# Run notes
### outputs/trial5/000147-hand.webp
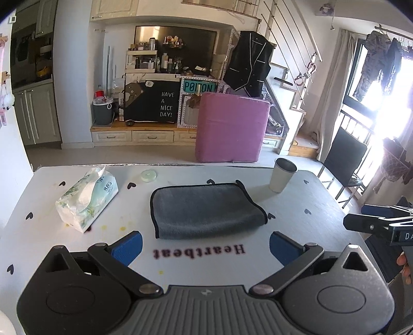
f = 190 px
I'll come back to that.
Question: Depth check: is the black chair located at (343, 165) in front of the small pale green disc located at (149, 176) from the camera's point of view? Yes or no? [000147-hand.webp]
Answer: no

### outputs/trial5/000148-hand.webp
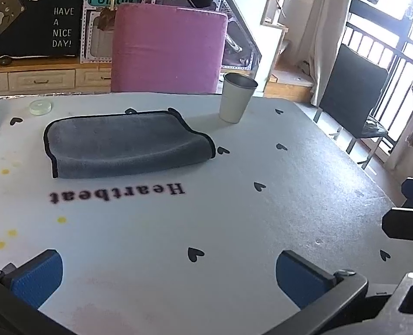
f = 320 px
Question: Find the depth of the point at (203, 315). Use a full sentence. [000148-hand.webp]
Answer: Relative to the camera, the point at (203, 315) sits at a depth of 1.2 ft.

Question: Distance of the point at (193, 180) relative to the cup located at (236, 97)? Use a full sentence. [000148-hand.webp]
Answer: distance from the cup located at (236, 97) to the point at (193, 180) is roughly 0.8 ft

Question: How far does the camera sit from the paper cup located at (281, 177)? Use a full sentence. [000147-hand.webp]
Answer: The distance from the camera to the paper cup located at (281, 177) is 2.0 ft.

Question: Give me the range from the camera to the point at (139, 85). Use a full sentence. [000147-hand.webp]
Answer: Measured from the camera, the point at (139, 85) is 5.7 ft away.

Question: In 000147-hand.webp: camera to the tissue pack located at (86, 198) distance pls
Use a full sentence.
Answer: The tissue pack located at (86, 198) lies at roughly 1.3 ft from the camera.

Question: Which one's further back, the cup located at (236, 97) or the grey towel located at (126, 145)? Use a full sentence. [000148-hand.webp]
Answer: Of the cup located at (236, 97) and the grey towel located at (126, 145), the one sitting further away is the cup.

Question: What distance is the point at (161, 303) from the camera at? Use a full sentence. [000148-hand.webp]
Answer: The point at (161, 303) has a depth from the camera of 1.2 ft.

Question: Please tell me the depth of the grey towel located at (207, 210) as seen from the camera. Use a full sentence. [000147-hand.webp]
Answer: From where the picture was taken, the grey towel located at (207, 210) is about 1.7 ft away.

